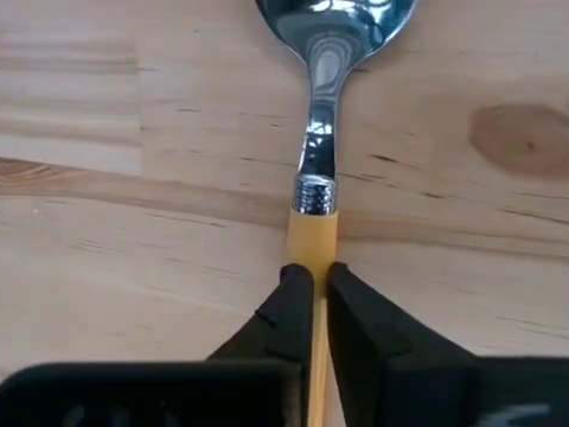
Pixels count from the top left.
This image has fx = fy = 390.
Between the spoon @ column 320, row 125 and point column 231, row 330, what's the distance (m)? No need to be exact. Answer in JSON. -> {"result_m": 0.07}
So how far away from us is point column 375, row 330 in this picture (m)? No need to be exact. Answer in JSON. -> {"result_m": 0.07}
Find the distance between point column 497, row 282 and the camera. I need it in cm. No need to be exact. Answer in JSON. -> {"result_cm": 9}
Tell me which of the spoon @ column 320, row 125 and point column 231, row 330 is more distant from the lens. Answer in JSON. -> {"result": "point column 231, row 330"}
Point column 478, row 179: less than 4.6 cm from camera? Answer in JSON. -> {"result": false}
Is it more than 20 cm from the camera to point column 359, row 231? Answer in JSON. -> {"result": false}
